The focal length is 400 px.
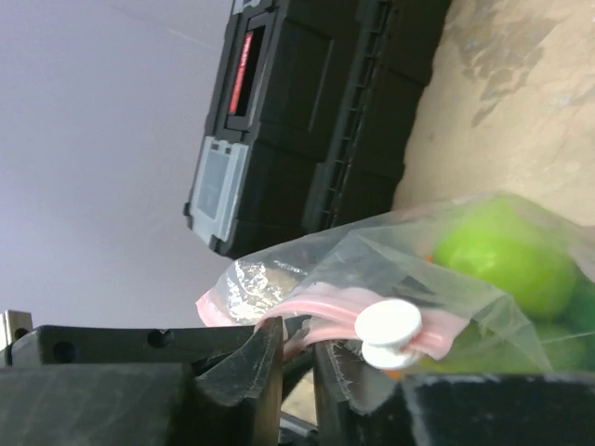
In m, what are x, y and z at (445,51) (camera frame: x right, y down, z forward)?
(0.175, -0.202, 0.474)

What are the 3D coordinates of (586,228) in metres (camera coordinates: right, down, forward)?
(0.237, 0.004, 0.325)

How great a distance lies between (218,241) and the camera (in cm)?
43.8

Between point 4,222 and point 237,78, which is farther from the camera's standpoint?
point 4,222

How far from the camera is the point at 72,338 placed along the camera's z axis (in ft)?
0.437

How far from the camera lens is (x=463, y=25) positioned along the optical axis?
457 mm

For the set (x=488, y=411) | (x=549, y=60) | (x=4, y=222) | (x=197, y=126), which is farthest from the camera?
(x=197, y=126)

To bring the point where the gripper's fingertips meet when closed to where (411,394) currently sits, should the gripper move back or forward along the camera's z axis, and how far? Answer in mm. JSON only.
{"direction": "back", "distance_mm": 113}

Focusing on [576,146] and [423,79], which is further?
[423,79]

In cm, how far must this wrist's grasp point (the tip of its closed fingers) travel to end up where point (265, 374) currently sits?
6.0

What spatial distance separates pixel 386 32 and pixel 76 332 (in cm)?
39.0

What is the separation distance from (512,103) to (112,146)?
662 millimetres

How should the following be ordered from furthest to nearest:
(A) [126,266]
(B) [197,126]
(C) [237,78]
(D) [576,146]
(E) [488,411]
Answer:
(B) [197,126] → (A) [126,266] → (C) [237,78] → (D) [576,146] → (E) [488,411]

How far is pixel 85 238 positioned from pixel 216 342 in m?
0.644

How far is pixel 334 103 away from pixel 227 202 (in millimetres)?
152

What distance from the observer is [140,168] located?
77.4cm

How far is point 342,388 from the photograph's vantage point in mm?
76

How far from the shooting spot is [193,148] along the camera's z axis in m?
0.840

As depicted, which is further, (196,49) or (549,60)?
(196,49)

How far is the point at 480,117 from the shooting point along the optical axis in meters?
0.423

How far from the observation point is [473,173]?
422 millimetres

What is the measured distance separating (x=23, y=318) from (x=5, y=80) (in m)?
0.711

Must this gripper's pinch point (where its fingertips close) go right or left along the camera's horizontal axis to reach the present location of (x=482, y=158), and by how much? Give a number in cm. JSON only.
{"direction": "right", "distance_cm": 19.2}

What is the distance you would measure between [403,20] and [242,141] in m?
0.218

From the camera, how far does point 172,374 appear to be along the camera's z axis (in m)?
0.035

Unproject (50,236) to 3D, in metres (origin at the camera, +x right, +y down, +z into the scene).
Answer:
(-0.414, 0.023, 0.677)

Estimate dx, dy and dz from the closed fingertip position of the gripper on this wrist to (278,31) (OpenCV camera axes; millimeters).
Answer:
(-18, -221, 241)
